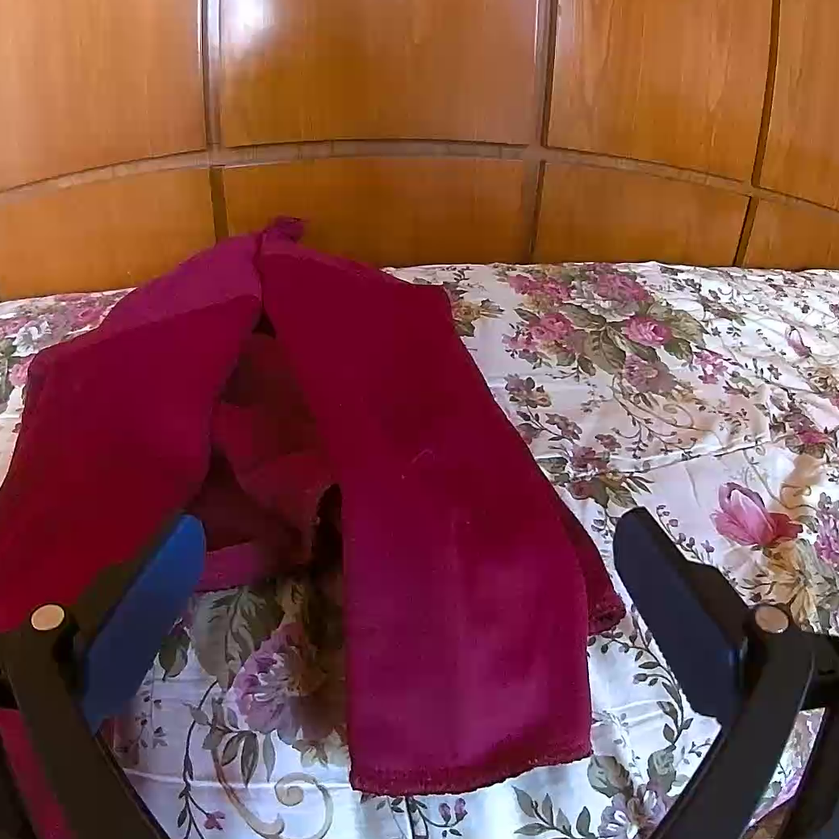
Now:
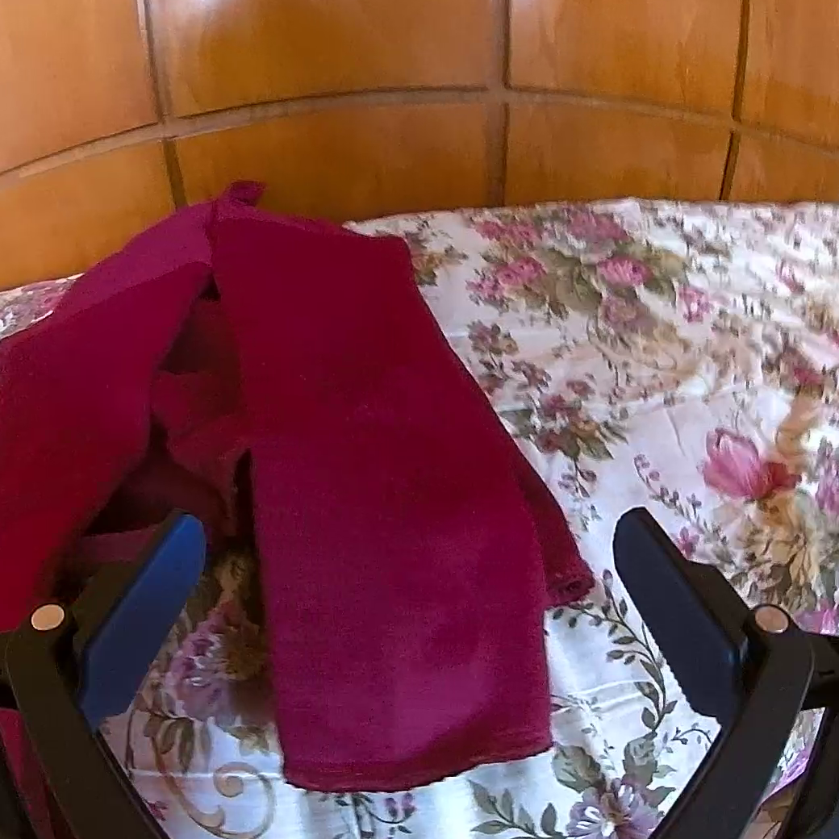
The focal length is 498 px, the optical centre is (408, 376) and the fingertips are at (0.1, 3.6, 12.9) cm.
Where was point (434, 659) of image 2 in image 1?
[497, 675]
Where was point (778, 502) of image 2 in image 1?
[781, 549]
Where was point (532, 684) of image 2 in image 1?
[578, 699]
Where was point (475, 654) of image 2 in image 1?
[531, 672]
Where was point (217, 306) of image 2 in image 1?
[272, 342]
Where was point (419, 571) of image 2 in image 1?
[478, 598]
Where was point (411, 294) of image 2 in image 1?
[456, 344]
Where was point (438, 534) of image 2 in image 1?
[493, 566]
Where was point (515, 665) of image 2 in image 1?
[565, 682]
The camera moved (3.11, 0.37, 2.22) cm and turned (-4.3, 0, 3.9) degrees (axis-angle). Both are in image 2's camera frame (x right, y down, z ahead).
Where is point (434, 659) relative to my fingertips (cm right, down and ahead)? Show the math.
Match in image 1: (497, 675)
Lens distortion: too large to triangulate
Estimated depth: about 14.6 cm
Right of the camera: about 0.9 cm
Down from the camera: about 9.4 cm
Offset = (right, down, depth) - fingertips = (0.9, 9.4, 14.6) - (0.1, 3.6, 12.9) = (0.8, 5.8, 1.7) cm
Between the fingers? no
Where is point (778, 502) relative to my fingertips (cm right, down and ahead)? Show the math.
Match in image 1: (781, 549)
Lens distortion: too large to triangulate
Estimated depth: about 21.5 cm
Right of the camera: about 20.8 cm
Down from the camera: about 7.1 cm
Offset = (right, down, depth) - fingertips = (20.8, 7.1, 21.5) - (0.1, 3.6, 12.9) = (20.7, 3.5, 8.6) cm
Between the fingers? no
